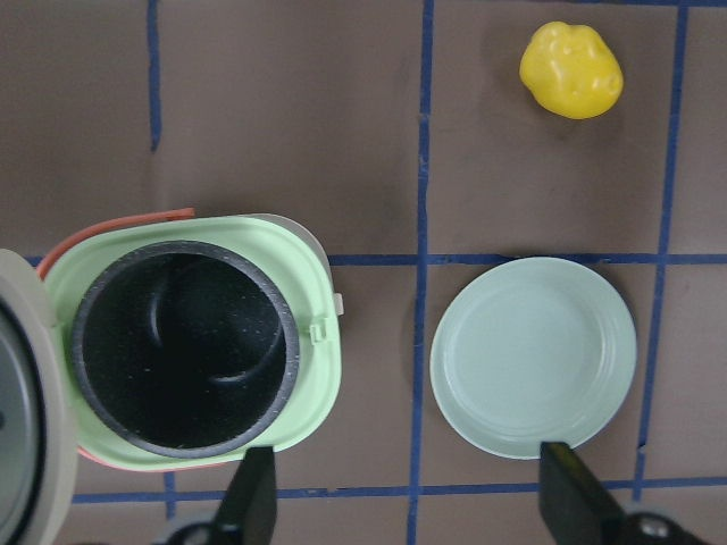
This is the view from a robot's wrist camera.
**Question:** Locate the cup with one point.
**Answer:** not visible

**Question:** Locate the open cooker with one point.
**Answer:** <311, 328>

